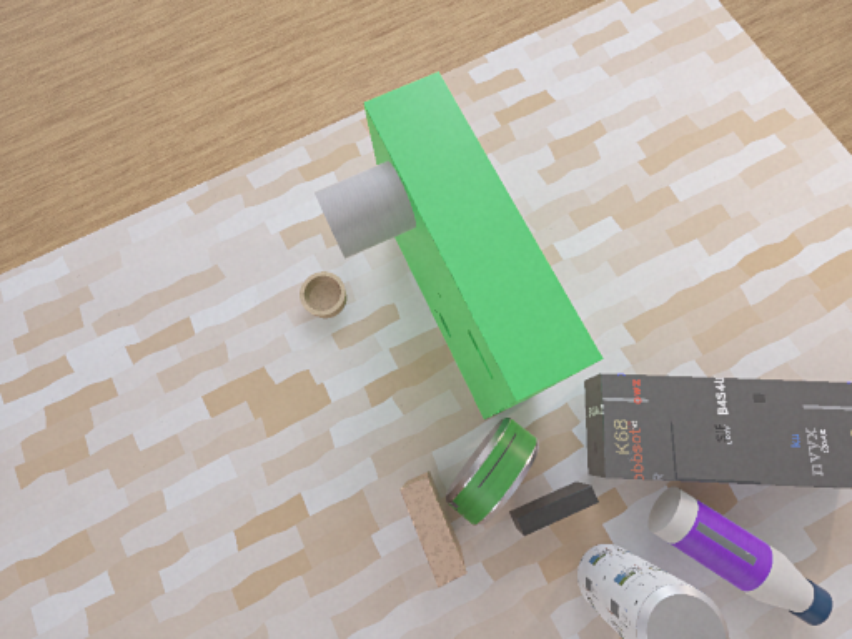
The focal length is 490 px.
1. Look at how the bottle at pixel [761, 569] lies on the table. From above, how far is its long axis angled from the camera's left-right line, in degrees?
about 33°
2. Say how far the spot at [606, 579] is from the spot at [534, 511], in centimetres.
about 6.6 centimetres
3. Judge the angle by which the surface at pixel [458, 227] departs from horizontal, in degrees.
about 0°
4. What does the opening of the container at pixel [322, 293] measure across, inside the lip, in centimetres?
about 3.5 centimetres
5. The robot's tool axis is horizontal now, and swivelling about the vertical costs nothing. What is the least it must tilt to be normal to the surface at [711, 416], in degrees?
about 90°
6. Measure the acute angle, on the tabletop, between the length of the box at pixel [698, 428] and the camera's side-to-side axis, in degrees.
about 2°
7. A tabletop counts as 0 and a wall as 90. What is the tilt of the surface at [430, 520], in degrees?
about 0°
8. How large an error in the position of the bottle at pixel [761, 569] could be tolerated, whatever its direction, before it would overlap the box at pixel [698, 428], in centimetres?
about 0.6 centimetres
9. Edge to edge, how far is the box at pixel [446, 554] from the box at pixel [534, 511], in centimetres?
about 5.0 centimetres
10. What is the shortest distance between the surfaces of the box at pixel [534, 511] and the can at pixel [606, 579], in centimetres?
about 3.8 centimetres
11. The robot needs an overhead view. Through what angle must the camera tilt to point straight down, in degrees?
about 15°
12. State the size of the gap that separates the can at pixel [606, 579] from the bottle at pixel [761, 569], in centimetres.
about 2.4 centimetres
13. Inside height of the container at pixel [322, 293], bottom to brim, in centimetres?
about 1.5 centimetres
